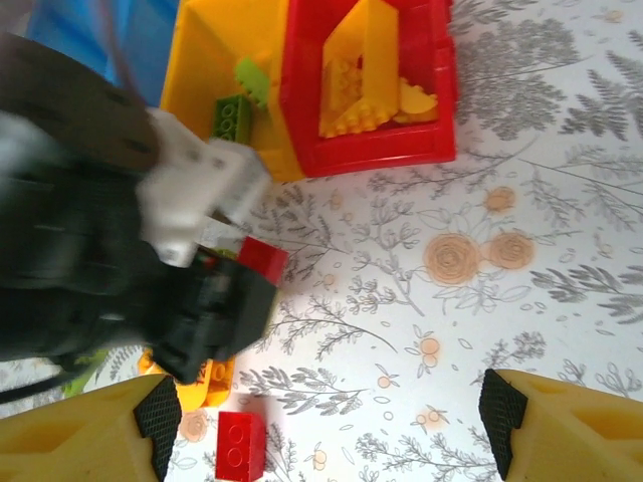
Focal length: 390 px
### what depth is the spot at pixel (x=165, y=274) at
About 20.2 cm

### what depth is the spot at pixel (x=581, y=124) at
About 27.8 cm

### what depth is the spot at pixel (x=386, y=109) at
About 29.2 cm

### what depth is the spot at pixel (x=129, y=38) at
About 34.1 cm

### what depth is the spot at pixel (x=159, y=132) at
About 14.4 cm

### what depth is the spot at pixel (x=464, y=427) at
About 25.8 cm

